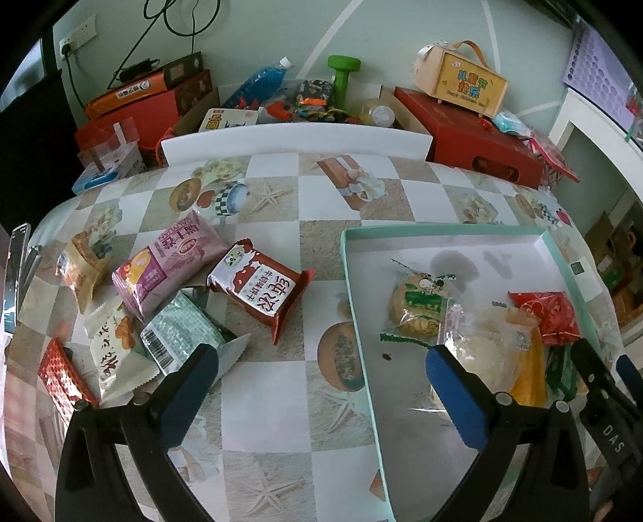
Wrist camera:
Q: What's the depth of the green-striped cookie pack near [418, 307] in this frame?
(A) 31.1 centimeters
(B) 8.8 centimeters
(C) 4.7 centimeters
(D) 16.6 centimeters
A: (D) 16.6 centimeters
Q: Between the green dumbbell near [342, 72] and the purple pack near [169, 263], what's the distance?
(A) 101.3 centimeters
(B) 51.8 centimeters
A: (B) 51.8 centimeters
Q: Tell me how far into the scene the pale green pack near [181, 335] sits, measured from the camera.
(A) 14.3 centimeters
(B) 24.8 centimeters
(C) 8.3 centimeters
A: (A) 14.3 centimeters
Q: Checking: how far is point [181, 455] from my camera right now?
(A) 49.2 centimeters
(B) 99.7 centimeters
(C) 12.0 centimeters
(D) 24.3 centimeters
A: (C) 12.0 centimeters
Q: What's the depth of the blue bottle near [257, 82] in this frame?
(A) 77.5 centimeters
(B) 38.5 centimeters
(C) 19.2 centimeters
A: (B) 38.5 centimeters
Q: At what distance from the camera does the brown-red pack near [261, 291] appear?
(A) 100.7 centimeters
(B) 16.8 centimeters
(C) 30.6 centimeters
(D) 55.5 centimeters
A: (B) 16.8 centimeters
